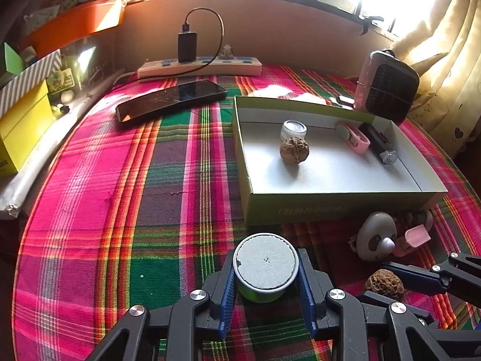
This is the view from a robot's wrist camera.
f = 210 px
**Question:** To bring the black cylinder at x=378, y=142 to the middle of the view, should the image content be dragged right or left?
[1] left [2] right
**Answer:** 1

**Question:** If someone said the pink clip at x=352, y=137 is to the right of the black phone at x=171, y=102 in this photo, would they be wrong?
[1] no [2] yes
**Answer:** 1

**Question:** If y counts upward from the bottom of the image, does max(y of the pink clip at x=352, y=137, y of the cream power strip at x=199, y=69) equal the y of the pink clip at x=352, y=137?
[1] yes [2] no
**Answer:** 2

**Question:** If the black cylinder at x=378, y=142 started tipping sideways toward the grey-white lid at x=264, y=267, which side of the black cylinder at x=378, y=142, right or left as the camera sees it, would need a brace?
[1] left [2] right
**Answer:** 1

**Question:** Picture this frame reflected across its vertical center line. On which side of the black phone at x=171, y=102, right or left, does the pink clip at x=352, y=137 land?
[1] left [2] right
**Answer:** 1

**Question:** At a constant speed, which of the black cylinder at x=378, y=142 or the grey-white lid at x=264, y=267 would the camera reach later if heading straight for it?
[1] the grey-white lid [2] the black cylinder
**Answer:** 2

